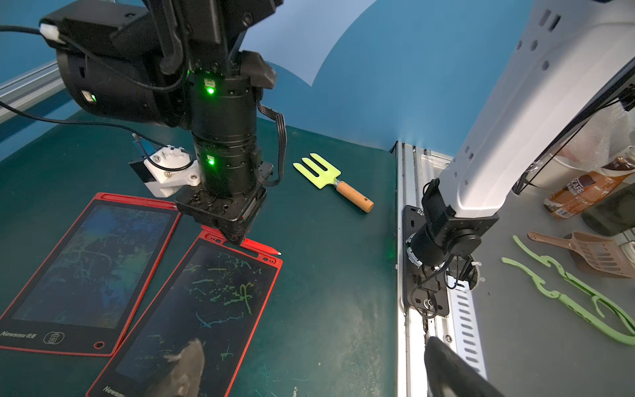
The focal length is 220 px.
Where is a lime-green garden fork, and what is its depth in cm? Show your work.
Location: (327, 177)
Edge pixels: (302, 159), (370, 210)
Size in the image = √((370 - 302)² + (210 - 159)²) = 85 px
Real size ≈ 18.1 cm
Depth = focal length × real size / size in the image = 220 × 18.1 / 85 = 46.8 cm
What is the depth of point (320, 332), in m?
0.31
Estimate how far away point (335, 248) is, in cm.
38.0
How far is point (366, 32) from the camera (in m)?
0.42
